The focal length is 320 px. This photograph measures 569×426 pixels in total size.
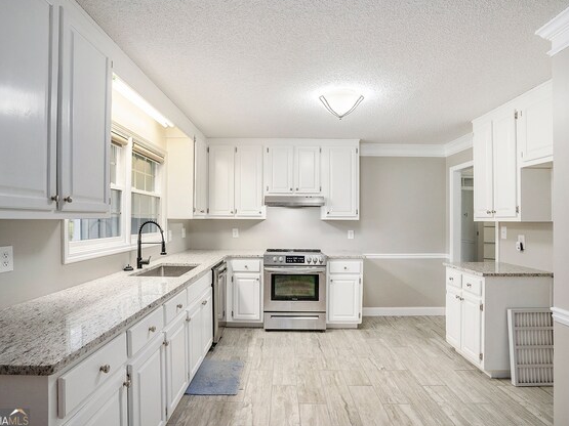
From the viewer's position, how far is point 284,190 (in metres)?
4.16

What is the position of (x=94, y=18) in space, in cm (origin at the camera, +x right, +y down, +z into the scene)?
(-100, -103, 170)

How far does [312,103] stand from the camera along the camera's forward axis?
9.49ft

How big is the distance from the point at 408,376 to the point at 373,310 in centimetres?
175

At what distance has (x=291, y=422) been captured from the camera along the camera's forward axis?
2108 mm

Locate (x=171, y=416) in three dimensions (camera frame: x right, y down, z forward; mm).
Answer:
(-758, 1373, 2172)

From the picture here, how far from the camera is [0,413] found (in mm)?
1011

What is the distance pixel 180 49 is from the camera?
2005 mm

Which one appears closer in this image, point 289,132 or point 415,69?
point 415,69

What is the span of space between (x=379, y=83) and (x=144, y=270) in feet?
7.93

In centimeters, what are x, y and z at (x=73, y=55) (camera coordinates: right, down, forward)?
(-97, -73, 149)

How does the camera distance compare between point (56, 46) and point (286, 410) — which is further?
point (286, 410)

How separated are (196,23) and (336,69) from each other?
979mm

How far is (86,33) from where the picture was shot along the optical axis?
161 cm

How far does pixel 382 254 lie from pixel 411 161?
1.40 metres

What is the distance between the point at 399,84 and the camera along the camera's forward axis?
96.3 inches

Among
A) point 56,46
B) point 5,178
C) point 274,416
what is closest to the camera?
point 5,178

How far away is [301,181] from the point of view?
418cm

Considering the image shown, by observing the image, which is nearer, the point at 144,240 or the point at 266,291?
the point at 144,240

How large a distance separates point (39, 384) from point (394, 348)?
3133 millimetres

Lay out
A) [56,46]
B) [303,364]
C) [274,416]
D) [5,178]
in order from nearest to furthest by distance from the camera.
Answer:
[5,178], [56,46], [274,416], [303,364]

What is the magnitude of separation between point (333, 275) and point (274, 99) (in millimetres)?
2204

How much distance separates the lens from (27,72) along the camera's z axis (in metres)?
1.22
